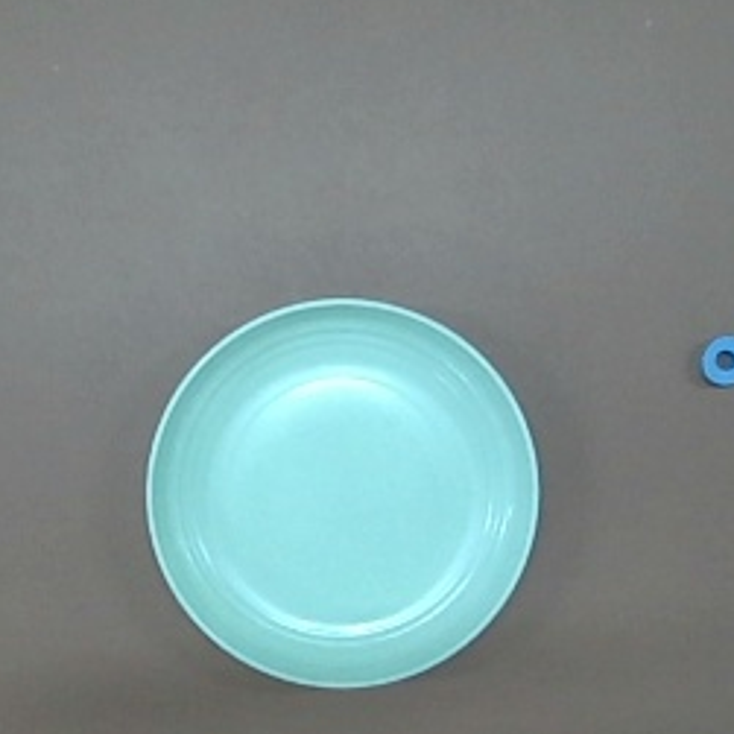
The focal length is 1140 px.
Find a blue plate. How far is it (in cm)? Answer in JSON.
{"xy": [343, 454], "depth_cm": 58.8}
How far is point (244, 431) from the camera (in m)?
0.586
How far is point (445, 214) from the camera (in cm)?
58.1
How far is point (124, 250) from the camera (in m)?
0.586
